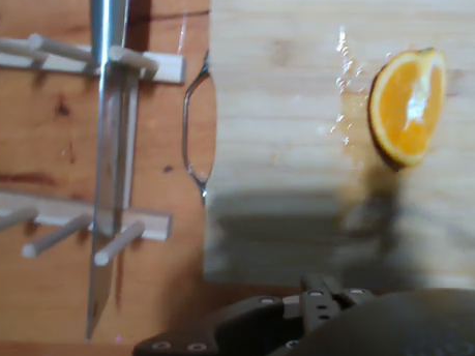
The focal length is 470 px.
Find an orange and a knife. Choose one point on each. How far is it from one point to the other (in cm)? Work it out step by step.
Orange: pixel (406, 99), depth ≈ 31.9 cm
Knife: pixel (107, 215), depth ≈ 32.5 cm
Gap across the image ≈ 22.0 cm
Depth gap = 32.5 − 31.9 = 0.6 cm
Distance = √(gap across the image² + depth gap²) = √(22.0² + 0.6²) = 22.0 cm
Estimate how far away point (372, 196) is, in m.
0.360
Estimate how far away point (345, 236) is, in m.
0.365
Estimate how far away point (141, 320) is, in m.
0.398
